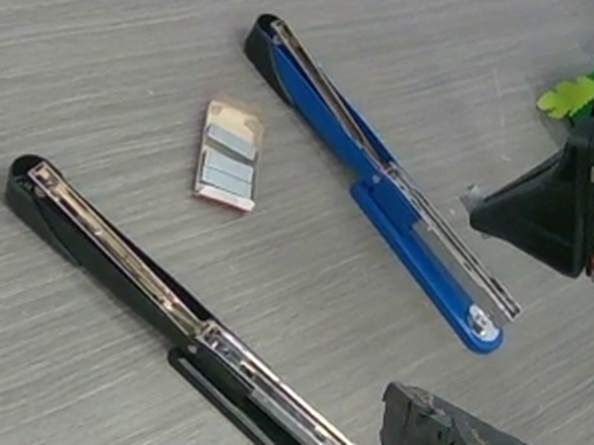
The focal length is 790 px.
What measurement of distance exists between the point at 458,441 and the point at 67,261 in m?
0.360

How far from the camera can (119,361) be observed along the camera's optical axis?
42.9 cm

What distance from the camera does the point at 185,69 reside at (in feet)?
1.827

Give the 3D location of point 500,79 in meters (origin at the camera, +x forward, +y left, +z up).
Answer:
(0.747, -0.176, 0.125)

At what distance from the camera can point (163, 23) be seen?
566mm

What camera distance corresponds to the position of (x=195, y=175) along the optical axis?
518mm

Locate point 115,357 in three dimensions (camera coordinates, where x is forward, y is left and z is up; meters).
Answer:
(0.428, 0.101, -0.076)

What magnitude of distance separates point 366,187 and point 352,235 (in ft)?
0.125

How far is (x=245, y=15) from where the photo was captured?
61.4 centimetres

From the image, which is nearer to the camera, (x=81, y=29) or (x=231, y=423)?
(x=231, y=423)

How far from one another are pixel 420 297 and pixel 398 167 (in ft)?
0.306

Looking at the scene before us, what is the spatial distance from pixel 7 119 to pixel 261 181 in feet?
0.574

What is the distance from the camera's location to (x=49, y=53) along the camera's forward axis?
50.1 cm

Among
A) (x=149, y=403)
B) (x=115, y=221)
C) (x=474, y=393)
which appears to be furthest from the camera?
(x=474, y=393)

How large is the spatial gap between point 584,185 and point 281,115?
21.8 cm

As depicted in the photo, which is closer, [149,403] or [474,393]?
[149,403]

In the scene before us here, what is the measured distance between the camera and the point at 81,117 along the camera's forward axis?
0.491 meters

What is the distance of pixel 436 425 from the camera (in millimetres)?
123

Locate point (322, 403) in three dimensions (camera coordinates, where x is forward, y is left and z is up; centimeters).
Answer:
(48.8, -1.5, -11.2)

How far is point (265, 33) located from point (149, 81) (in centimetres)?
9.5

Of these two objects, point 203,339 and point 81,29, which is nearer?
point 203,339

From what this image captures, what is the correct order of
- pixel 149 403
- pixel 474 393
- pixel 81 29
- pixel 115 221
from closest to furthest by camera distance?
pixel 149 403 → pixel 115 221 → pixel 81 29 → pixel 474 393

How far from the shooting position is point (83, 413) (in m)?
0.403
